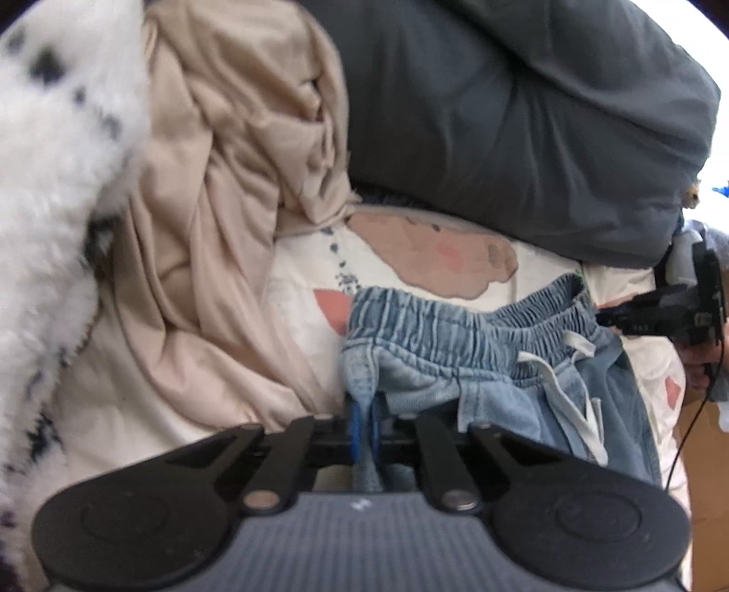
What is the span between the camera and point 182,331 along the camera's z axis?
147 mm

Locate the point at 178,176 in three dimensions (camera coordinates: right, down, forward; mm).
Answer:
(-92, -67, 133)

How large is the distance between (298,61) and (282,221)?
0.113 meters

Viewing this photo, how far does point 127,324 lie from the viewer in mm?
135

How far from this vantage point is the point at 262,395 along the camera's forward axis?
0.152 metres

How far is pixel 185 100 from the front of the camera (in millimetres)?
123

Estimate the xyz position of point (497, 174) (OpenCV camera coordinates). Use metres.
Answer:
(0.134, -0.144, 0.303)

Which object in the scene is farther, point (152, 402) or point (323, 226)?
point (323, 226)

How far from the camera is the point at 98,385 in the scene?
129mm

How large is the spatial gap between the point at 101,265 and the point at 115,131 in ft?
0.283

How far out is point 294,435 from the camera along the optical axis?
0.290 feet

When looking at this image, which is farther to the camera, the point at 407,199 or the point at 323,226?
the point at 407,199

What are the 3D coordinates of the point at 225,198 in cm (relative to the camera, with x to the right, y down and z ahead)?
(-7.4, -6.0, 15.4)

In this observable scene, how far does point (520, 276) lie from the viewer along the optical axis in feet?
1.167

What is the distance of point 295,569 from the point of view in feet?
0.130

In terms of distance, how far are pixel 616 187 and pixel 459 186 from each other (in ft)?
0.732

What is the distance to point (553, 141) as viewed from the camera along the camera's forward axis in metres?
0.280

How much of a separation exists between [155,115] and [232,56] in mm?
52

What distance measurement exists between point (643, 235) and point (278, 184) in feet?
1.594

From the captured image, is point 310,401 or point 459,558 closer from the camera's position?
point 459,558

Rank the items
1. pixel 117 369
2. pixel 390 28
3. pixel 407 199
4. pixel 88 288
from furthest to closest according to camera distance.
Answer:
pixel 407 199 > pixel 390 28 > pixel 117 369 > pixel 88 288

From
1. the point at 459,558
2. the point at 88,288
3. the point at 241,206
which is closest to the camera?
the point at 459,558
